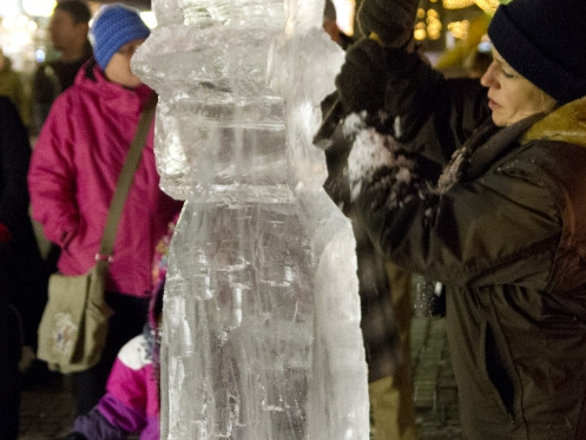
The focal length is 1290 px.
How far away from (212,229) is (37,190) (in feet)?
6.80

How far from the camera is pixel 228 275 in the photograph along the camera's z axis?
2.92m

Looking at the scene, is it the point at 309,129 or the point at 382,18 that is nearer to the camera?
the point at 309,129

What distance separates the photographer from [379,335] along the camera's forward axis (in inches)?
166

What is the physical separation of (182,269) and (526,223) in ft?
2.61

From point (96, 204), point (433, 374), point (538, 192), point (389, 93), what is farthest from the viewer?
point (433, 374)

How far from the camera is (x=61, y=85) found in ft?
24.5

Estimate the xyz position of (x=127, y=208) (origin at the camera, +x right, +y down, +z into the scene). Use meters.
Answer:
(-0.59, -0.04, 4.74)

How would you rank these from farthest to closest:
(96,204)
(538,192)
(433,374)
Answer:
(433,374) > (96,204) > (538,192)

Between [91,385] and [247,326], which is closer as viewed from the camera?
[247,326]

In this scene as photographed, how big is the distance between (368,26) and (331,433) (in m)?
1.52

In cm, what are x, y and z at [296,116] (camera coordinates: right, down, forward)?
(1, -23, 291)

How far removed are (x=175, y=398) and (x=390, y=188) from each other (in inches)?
27.4

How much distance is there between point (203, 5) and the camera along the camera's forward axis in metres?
2.86

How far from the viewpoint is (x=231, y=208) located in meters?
2.93

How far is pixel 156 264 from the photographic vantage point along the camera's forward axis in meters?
4.20

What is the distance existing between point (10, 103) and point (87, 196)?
118cm

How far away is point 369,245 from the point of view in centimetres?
427

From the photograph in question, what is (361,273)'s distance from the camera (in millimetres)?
4232

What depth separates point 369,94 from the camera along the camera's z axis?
284cm

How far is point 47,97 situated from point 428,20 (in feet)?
102

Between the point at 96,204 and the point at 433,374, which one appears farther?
the point at 433,374

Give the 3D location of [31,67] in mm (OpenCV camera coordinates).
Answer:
(-6763, -3948, 34251)
